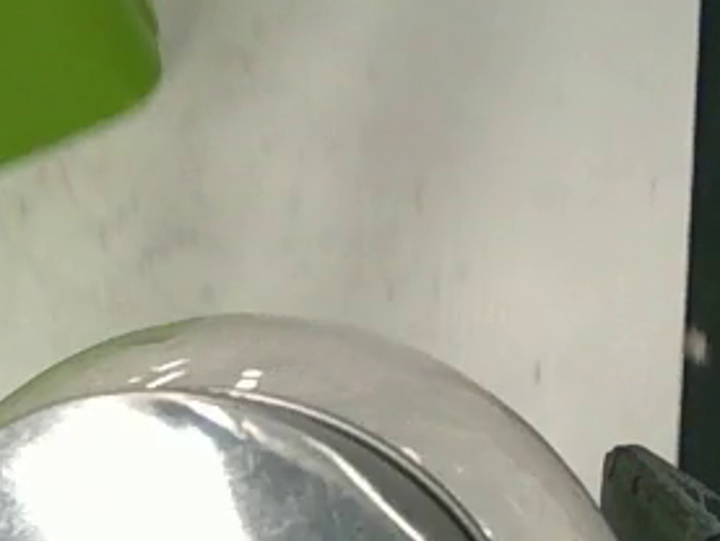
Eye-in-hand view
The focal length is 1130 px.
<question>whats closer to the camera the spot at pixel <526, 71> or the spot at pixel <152, 485>
(a) the spot at pixel <152, 485>
(b) the spot at pixel <526, 71></question>
<answer>a</answer>
<question>please estimate depth for the spot at pixel <601, 274>
(a) 47.6 centimeters
(b) 32.9 centimeters</question>
<answer>a</answer>
<question>Depth of the spot at pixel <300, 214> from the viewer?
(a) 113.9 centimeters
(b) 543.9 centimeters
(c) 52.1 centimeters
(d) 248.9 centimeters</question>
<answer>c</answer>
<question>Give me the depth of the spot at pixel <133, 417>.
(a) 2.3 centimeters
(b) 7.6 centimeters
(c) 4.2 centimeters
(d) 1.3 centimeters</question>
<answer>b</answer>
<question>Tell me how far into the scene the spot at pixel <677, 139> sits, measured from the camera.
(a) 23.2 centimeters
(b) 49.9 centimeters</question>
<answer>b</answer>
